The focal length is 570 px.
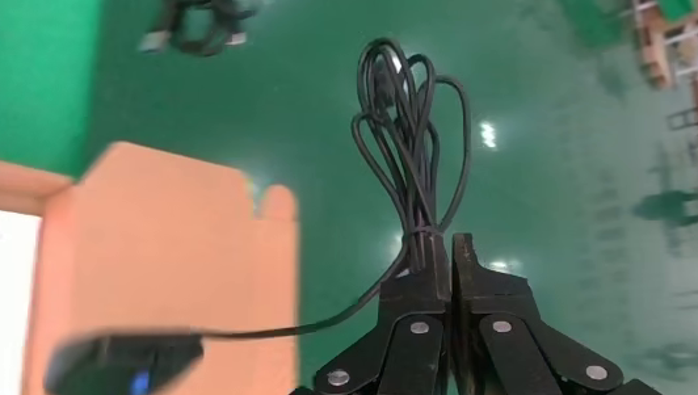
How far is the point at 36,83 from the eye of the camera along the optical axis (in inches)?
21.16

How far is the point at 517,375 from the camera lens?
0.094 m

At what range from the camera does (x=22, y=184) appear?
0.477 m

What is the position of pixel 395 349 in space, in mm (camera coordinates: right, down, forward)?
(9, 29, 105)

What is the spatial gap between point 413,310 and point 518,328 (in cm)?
2.3

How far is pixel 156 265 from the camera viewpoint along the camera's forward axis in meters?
0.516

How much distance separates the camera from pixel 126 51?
2.010ft

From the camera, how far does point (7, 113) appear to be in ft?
1.683

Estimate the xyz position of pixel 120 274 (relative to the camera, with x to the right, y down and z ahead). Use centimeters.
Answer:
(-18.8, 6.5, 49.3)

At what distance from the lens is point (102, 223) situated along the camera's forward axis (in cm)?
49.5

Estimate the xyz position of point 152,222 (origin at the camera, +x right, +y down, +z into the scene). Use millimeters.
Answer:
(-170, 23, 524)

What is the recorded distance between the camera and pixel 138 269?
0.505 meters

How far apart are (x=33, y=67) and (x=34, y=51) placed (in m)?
0.015

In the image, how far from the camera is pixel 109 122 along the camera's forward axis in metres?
0.579
